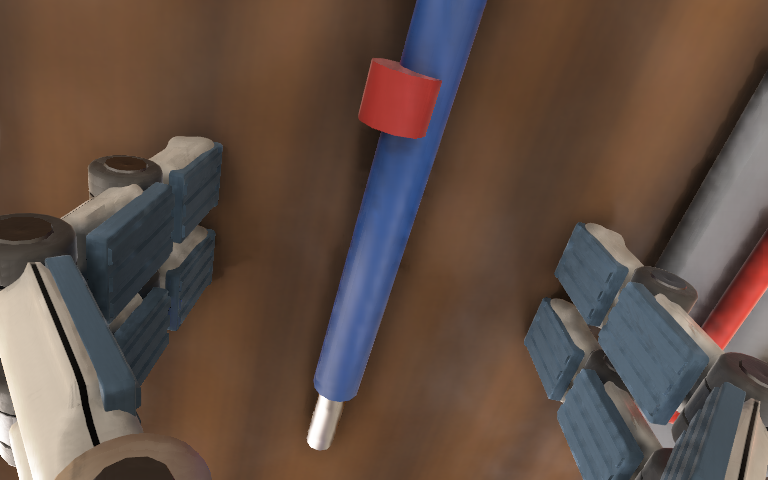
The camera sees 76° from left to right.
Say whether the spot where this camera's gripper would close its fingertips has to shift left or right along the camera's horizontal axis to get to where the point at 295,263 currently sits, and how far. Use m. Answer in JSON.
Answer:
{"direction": "left", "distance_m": 0.030}

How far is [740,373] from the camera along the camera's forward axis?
0.091 metres

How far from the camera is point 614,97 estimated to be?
0.134 metres

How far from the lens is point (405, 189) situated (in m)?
0.129

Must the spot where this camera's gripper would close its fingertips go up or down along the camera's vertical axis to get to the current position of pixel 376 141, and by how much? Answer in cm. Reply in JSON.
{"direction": "up", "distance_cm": 3.5}

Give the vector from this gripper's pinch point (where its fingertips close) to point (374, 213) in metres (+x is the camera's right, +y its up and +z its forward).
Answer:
(-0.004, 0.014, -0.015)

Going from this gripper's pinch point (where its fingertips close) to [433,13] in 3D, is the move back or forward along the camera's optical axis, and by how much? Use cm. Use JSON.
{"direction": "back", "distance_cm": 3.8}

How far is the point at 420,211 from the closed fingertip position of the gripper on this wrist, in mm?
18

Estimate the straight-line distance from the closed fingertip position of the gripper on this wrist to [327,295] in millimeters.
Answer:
27

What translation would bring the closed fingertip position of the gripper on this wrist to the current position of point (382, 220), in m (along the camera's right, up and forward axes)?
(-0.002, 0.012, -0.016)

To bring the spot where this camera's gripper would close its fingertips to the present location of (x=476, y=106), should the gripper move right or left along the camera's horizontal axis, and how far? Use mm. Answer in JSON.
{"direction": "right", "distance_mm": 24}

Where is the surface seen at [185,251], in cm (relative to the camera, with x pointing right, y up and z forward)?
(-5.5, -0.3, 13.6)

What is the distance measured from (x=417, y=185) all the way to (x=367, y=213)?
0.053 ft

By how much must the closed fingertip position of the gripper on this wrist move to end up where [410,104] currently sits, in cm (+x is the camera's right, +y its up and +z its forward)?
(0.5, 3.8, -3.5)

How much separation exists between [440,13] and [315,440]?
0.145 m

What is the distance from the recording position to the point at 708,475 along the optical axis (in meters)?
0.067

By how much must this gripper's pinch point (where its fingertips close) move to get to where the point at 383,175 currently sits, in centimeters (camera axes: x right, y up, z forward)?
(-0.1, 2.4, -2.0)

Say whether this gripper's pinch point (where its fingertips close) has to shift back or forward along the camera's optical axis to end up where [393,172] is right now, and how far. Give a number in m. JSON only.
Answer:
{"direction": "back", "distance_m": 0.021}

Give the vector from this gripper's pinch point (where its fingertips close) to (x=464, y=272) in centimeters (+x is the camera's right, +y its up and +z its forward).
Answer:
(2.5, -0.4, 1.0)
